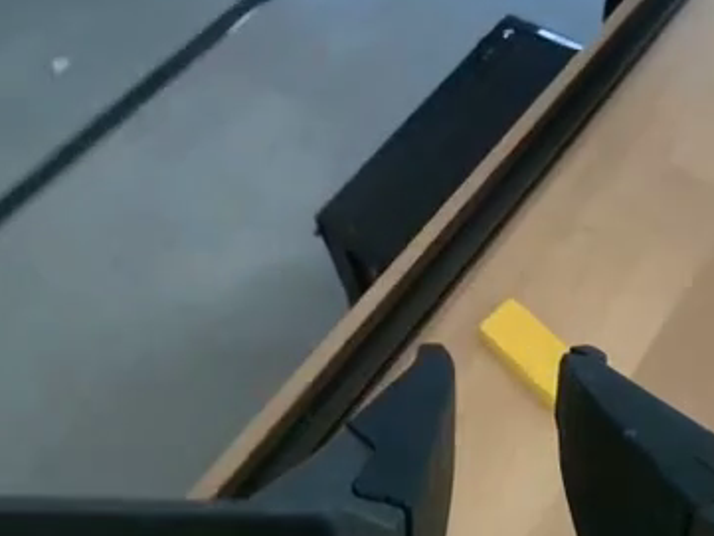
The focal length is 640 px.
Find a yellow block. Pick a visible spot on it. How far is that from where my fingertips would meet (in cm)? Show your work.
Where the fingertips would meet: pixel (504, 382), depth ≈ 11.0 cm
Yellow block: pixel (529, 349), depth ≈ 30.9 cm
Ahead = object depth - fingertip depth = 30.9 - 11.0 = 19.9 cm
Right of the fingertips ≈ 3.0 cm
Down from the fingertips ≈ 1.9 cm
Total distance = √(ahead² + right² + down²) = √(19.9² + 3.0² + 1.9²) = 20.2 cm
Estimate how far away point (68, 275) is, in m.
1.299
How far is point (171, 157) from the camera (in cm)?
144.7
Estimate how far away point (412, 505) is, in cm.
6.4
